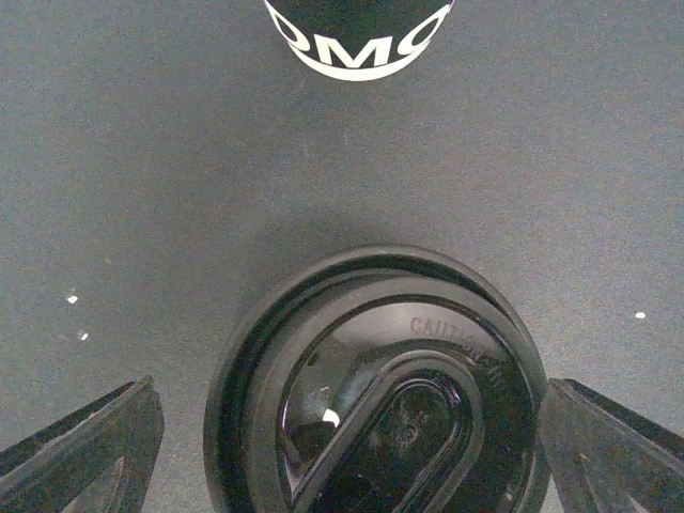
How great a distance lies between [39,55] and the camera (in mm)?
160

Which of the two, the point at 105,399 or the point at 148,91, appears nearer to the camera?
the point at 105,399

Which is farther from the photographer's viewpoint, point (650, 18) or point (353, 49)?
point (650, 18)

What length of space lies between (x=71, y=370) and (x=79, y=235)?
49 millimetres

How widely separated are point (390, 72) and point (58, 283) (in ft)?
0.470

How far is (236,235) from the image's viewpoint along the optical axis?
0.150m

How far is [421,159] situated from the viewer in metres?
0.151

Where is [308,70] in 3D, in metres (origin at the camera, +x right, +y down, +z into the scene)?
(-0.011, -0.070, 0.155)

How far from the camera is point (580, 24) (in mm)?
154

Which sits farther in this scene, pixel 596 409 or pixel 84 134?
pixel 84 134

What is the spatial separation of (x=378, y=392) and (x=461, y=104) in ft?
0.359

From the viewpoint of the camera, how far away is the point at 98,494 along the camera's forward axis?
0.260ft

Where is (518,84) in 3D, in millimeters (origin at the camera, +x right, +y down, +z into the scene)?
(66, -63, 152)

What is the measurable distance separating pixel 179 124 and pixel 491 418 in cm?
14.2

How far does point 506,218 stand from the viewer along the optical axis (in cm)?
14.7

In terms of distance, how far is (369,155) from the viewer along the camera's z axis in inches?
5.95

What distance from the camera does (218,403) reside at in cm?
10.2
